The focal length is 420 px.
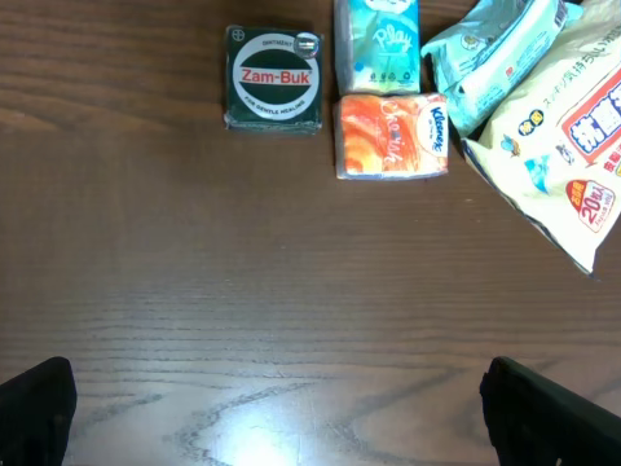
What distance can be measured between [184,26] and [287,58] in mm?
77

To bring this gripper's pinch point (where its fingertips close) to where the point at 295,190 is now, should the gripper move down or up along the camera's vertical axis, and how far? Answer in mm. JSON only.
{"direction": "up", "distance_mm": 64}

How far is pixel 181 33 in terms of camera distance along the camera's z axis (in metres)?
0.279

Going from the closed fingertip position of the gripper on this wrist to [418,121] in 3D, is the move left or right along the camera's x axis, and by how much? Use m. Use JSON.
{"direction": "right", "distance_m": 0.079}

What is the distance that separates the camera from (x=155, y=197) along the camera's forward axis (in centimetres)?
27.8

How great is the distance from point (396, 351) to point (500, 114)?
0.180 m

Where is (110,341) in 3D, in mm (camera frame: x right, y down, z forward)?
(-136, 74, 274)

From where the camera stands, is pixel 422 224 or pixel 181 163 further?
pixel 422 224

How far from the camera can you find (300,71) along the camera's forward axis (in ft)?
0.893

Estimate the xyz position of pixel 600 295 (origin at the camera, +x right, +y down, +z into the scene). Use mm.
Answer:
(230, 50, 352)

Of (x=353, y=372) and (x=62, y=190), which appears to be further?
(x=353, y=372)

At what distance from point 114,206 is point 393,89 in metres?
0.202

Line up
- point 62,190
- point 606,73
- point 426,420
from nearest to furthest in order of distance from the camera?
point 62,190 < point 606,73 < point 426,420

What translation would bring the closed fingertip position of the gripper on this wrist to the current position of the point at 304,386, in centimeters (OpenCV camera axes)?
(0.4, 7.7, 20.8)

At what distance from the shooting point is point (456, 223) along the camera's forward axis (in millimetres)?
324

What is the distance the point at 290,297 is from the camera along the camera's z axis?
29.9 centimetres

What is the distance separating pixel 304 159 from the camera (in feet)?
0.981

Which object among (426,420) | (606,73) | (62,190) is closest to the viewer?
(62,190)

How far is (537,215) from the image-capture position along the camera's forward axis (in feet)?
0.965

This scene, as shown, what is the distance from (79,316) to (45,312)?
0.072 ft

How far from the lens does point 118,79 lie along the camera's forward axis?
0.271 meters

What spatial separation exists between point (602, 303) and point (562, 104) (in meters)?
0.168

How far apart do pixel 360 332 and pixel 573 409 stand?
0.795ft

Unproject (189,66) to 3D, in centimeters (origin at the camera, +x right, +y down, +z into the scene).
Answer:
(-8.3, -11.4, 28.1)

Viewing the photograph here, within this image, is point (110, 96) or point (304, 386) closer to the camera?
point (110, 96)

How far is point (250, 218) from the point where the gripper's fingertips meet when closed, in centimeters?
20.5

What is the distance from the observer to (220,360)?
0.290 metres
